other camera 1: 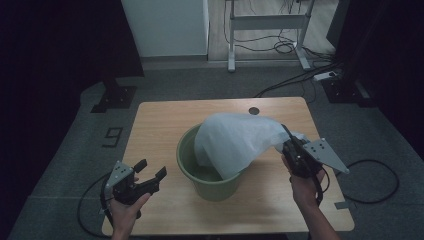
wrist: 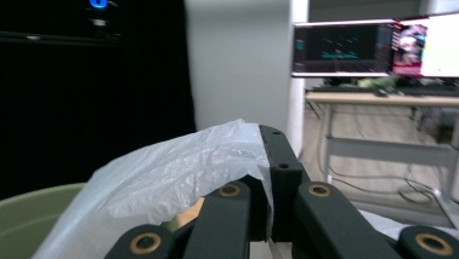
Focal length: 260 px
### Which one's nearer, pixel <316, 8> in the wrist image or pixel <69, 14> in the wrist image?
pixel <69, 14> in the wrist image

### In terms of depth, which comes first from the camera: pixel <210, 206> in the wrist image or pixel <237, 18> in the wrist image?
pixel <210, 206> in the wrist image

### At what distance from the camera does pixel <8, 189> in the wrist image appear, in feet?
approximately 3.6 feet

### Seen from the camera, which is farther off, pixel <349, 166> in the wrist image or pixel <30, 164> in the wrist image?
pixel <349, 166> in the wrist image

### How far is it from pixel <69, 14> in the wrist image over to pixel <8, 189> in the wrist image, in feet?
approximately 2.7 feet

